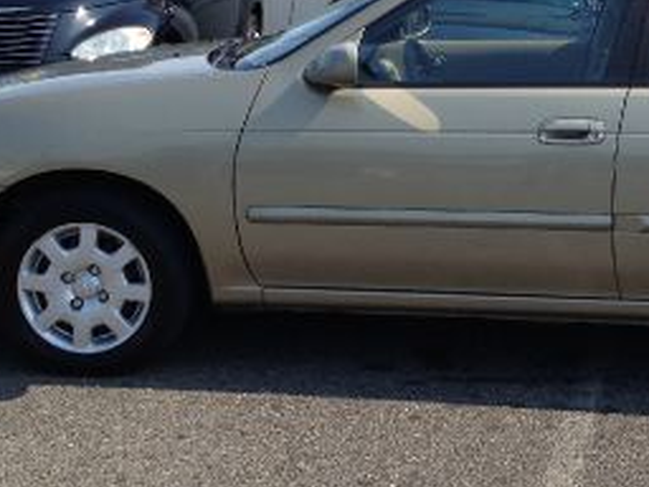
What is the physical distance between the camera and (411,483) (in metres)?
4.26

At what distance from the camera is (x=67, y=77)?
5326 mm

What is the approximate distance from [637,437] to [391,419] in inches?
30.0

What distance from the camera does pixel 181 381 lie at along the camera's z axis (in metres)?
5.14

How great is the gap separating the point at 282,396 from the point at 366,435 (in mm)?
453

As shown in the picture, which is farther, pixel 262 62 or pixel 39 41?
pixel 39 41

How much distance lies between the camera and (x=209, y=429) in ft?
15.4

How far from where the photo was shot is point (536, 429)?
466cm

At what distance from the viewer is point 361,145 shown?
4.85m

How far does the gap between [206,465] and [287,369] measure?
0.90 m

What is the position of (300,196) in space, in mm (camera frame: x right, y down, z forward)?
(-76, -152, 4908)

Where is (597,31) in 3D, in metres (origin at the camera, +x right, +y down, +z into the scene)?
(0.88, -0.69, 4.82)

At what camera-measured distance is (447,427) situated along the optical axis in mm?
4685

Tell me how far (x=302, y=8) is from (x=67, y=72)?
313 inches

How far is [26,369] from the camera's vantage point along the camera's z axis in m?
5.27

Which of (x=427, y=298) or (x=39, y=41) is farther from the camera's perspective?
(x=39, y=41)

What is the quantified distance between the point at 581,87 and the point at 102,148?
157cm

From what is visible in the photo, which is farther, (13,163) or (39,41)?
(39,41)

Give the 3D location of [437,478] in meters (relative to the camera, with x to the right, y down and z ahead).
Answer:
(0.32, 0.66, 4.30)

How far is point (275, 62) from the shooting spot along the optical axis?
5037 millimetres

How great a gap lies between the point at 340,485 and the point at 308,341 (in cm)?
138
